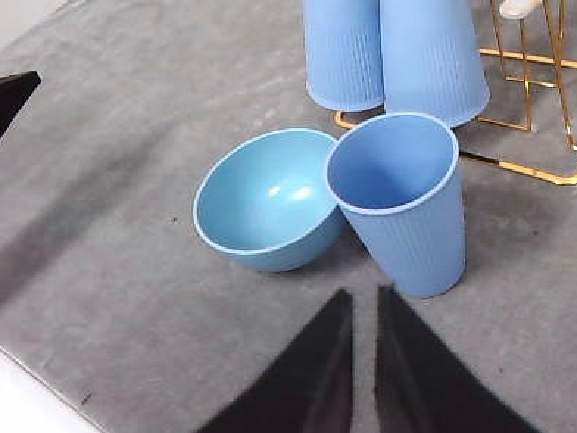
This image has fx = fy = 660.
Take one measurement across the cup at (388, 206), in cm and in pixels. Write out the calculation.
True span ≈ 7.0 cm
Endpoints: (343, 211), (461, 200)
Span in the image = √((461 − 343)² + (211 − 200)²) = 119 px
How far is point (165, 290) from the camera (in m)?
0.514
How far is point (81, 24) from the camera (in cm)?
88.6
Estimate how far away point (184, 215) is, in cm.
56.9
